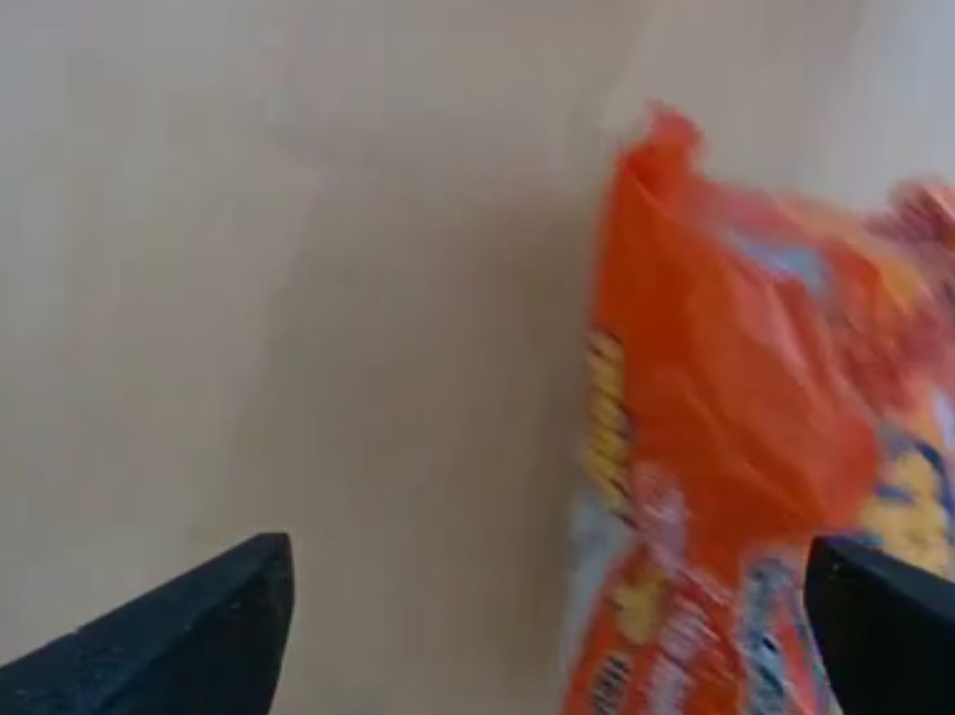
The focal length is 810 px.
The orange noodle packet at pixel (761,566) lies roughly 3.7 cm from the fingertips.
